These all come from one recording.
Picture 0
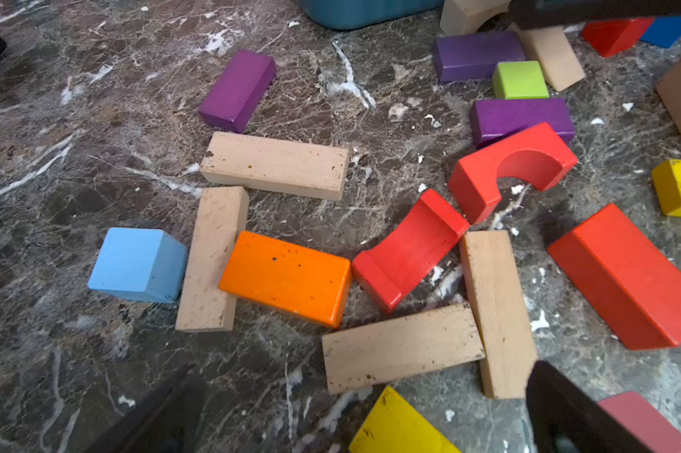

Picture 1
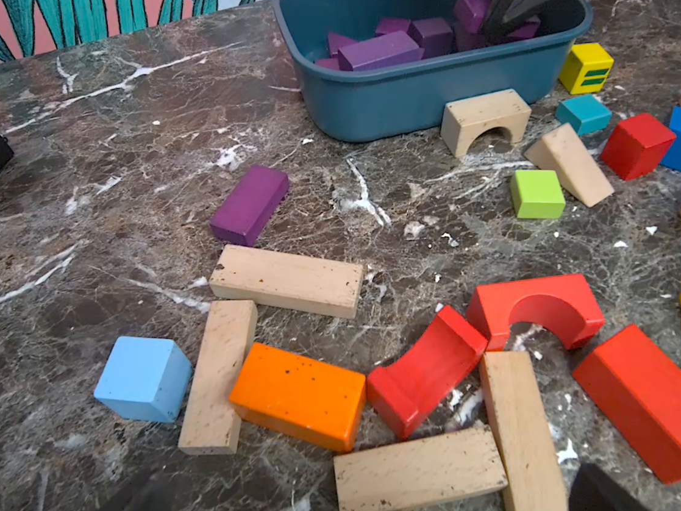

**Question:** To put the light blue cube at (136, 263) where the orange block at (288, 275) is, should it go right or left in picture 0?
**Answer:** Right.

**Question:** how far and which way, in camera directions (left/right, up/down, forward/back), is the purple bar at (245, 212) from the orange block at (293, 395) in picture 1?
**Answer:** Left 48 mm, up 87 mm and forward 86 mm.

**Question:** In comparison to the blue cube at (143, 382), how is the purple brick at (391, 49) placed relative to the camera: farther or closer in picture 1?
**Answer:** Farther.

